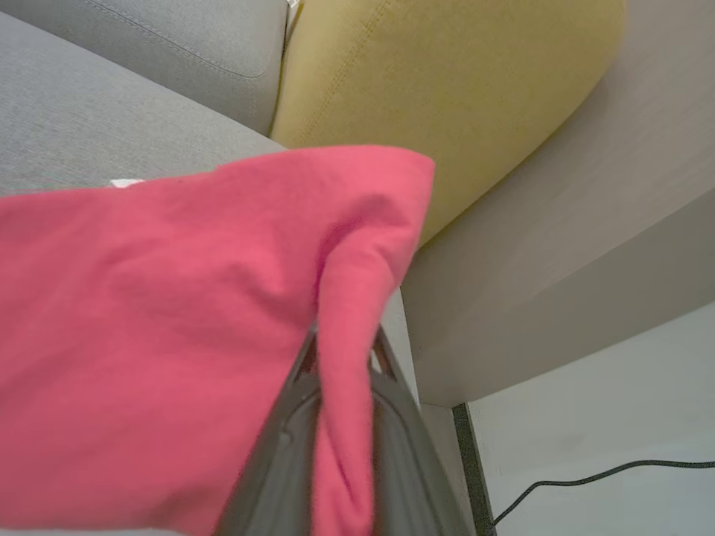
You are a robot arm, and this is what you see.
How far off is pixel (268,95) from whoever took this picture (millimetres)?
563
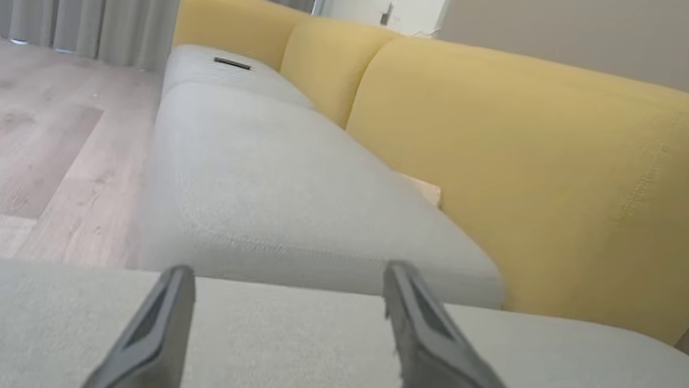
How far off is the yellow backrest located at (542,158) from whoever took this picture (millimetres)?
875
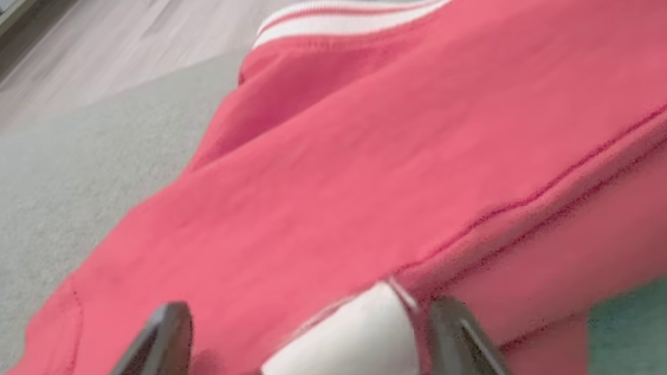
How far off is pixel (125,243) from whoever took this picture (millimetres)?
146
